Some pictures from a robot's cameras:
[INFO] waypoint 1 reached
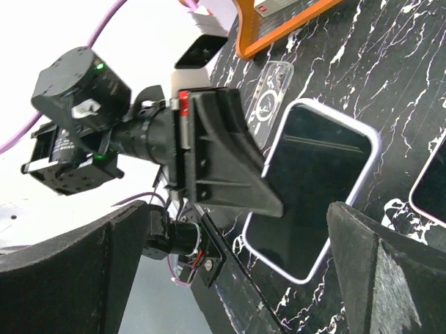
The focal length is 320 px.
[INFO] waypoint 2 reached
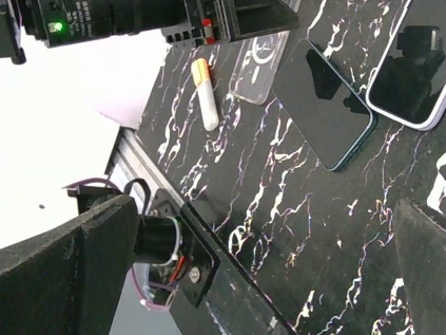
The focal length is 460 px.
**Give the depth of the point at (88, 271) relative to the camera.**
~0.119 m

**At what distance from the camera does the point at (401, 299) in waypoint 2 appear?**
~0.340 m

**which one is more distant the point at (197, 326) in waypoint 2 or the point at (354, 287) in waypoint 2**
the point at (197, 326) in waypoint 2

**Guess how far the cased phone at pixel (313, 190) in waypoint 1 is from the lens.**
~0.239 m

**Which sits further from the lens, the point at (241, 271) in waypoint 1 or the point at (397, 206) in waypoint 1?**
the point at (241, 271) in waypoint 1

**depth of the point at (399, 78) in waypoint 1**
~0.341 m

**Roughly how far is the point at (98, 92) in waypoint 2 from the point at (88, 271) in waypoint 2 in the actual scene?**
~0.741 m

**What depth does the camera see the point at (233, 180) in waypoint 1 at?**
~0.271 m

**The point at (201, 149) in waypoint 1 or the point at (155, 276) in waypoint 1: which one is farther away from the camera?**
the point at (155, 276) in waypoint 1

